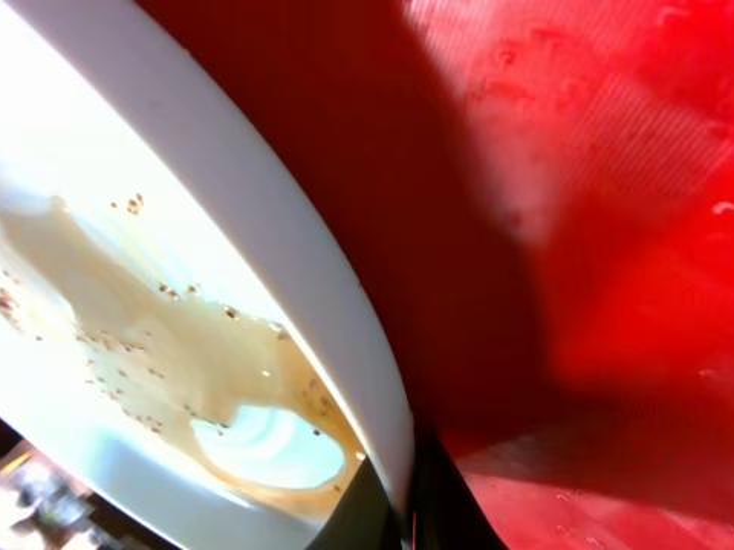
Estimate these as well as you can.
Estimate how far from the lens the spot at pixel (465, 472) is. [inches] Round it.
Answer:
roughly 4 inches
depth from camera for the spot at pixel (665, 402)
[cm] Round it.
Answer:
roughly 6 centimetres
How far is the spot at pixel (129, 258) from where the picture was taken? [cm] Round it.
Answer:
roughly 11 centimetres
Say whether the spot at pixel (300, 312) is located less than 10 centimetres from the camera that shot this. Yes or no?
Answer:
yes
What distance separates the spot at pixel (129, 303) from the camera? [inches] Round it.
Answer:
roughly 5 inches
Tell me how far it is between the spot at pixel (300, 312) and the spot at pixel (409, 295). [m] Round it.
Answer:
roughly 0.02 metres
